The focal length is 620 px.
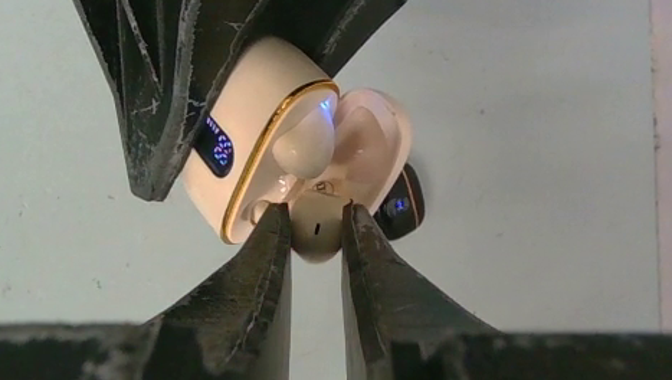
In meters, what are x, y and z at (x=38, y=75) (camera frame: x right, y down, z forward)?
(-0.156, -0.060, 0.315)

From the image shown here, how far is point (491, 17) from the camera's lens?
0.494 m

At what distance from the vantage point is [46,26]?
314 millimetres

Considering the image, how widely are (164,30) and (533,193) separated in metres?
0.456

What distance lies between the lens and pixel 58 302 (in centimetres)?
33.4

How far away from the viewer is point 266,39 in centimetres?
14.4

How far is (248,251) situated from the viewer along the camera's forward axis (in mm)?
109

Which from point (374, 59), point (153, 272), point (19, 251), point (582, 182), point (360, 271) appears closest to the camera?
point (360, 271)

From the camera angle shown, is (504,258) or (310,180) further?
(504,258)

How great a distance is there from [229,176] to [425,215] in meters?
0.342

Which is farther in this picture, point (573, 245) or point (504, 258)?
point (573, 245)

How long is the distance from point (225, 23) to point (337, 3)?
0.107ft

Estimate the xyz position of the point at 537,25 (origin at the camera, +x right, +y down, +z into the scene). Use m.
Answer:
(0.173, -0.142, 0.526)

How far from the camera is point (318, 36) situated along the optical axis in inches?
5.87

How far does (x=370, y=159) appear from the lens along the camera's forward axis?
15.3 centimetres

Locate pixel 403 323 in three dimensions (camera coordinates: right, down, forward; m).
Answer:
(0.008, 0.016, 0.079)

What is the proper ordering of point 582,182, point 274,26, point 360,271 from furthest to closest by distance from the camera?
1. point 582,182
2. point 274,26
3. point 360,271

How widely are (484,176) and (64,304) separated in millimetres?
325

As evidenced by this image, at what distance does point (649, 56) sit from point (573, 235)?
21.0 cm

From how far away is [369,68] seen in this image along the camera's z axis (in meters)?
0.431

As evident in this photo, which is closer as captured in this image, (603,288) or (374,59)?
(374,59)

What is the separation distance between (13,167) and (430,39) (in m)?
0.297

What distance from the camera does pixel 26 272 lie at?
0.323m
